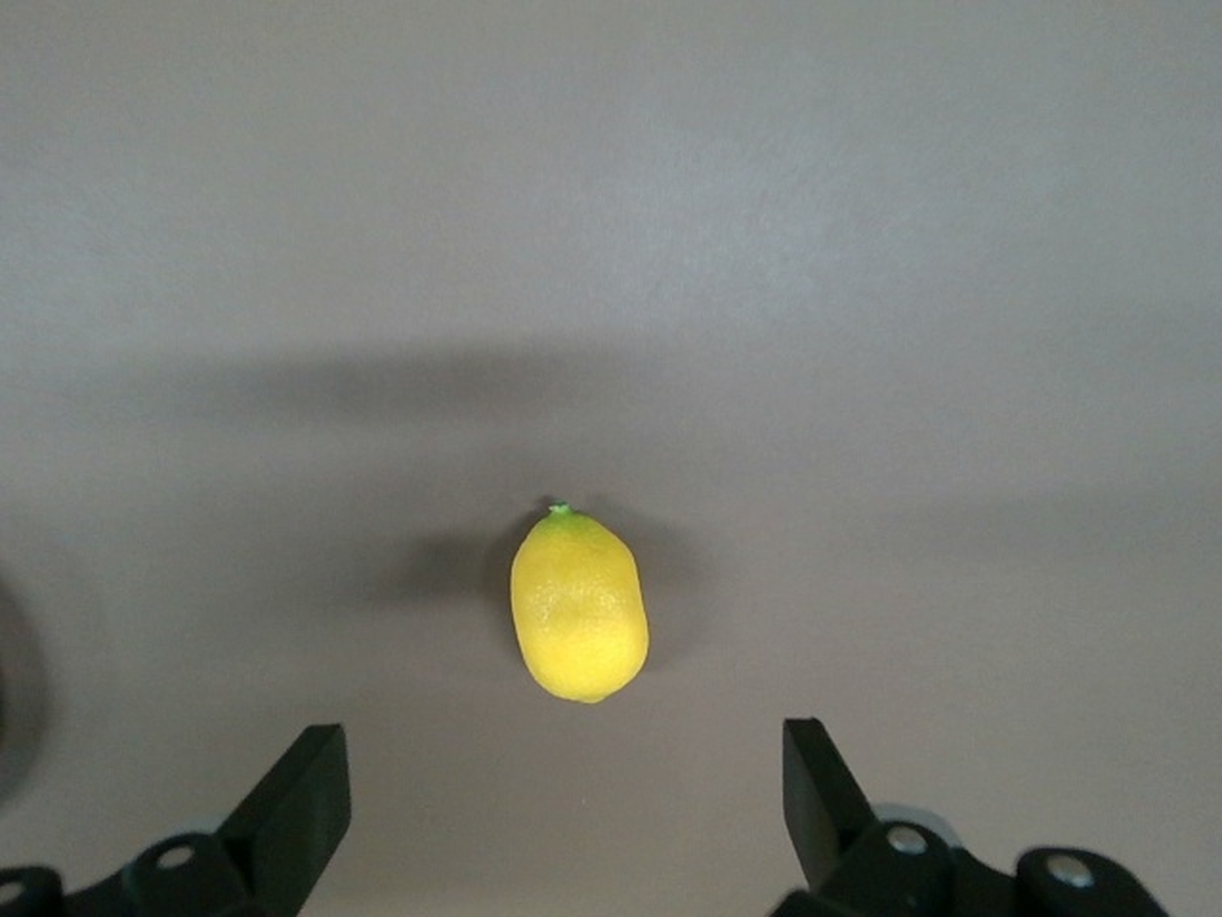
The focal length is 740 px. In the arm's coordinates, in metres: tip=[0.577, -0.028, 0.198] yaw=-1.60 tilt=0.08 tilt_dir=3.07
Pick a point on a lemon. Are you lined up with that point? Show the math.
Lemon: pixel (575, 583)
Going straight down, the gripper lands at: (590, 502)
Error right in the image ≈ -0.005 m
Error up in the image ≈ -0.022 m
Image right, in the arm's axes = (cos(yaw), sin(yaw)) = (cos(-1.60), sin(-1.60)) = (-0.029, -1.000)
Image up, in the arm's axes = (-sin(yaw), cos(yaw)) = (1.000, -0.029)
Move = error right × image right + error up × image up = -0.005 × (-0.029, -1.000) + (-0.022) × (1.000, -0.029) = (-0.022, 0.006) m
Target = tip + move = (0.577, -0.028) + (-0.022, 0.006) = (0.555, -0.022) m
Distance to move = √((-0.022)² + 0.006²) = 0.023 m
Lined up (within 0.02 m)? 0.023 ≥ 0.02, so no
